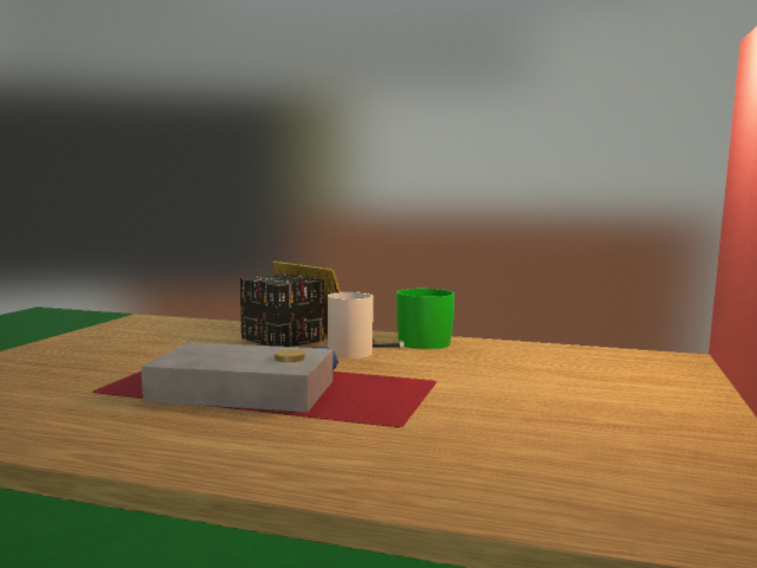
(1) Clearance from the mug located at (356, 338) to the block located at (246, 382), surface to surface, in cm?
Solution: Approximately 13.6 cm
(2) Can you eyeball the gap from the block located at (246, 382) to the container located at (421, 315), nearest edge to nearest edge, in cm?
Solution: Approximately 24.1 cm
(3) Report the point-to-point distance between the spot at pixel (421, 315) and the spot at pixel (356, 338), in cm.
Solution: Approximately 12.8 cm
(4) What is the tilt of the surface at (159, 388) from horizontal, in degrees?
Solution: Approximately 90 deg
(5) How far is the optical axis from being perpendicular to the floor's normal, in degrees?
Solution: Approximately 8 deg
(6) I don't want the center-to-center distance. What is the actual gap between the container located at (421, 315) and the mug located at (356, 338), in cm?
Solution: Approximately 6.4 cm
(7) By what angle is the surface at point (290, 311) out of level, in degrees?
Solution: Approximately 90 deg
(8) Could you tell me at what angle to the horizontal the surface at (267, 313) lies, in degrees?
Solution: Approximately 90 deg
